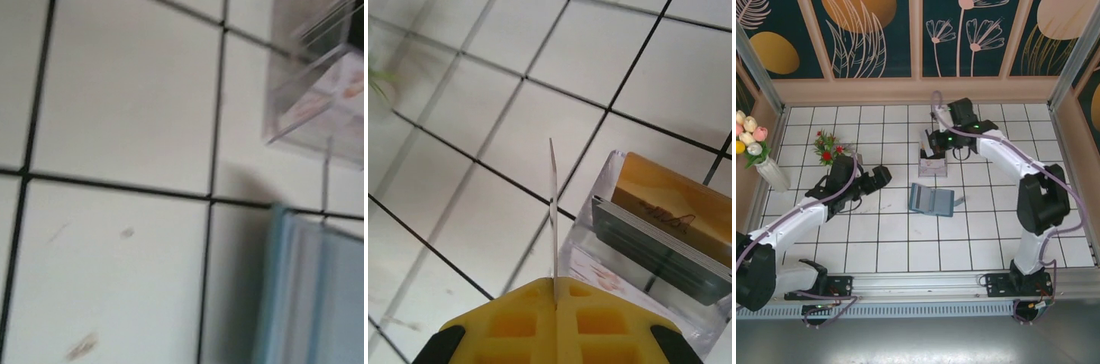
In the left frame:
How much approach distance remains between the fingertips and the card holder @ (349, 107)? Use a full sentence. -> The approach-axis offset between the TCP and the card holder @ (349, 107) is 19.2 centimeters.
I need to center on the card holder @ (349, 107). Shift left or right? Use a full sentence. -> Aligning the TCP with the card holder @ (349, 107) requires a shift to the right.
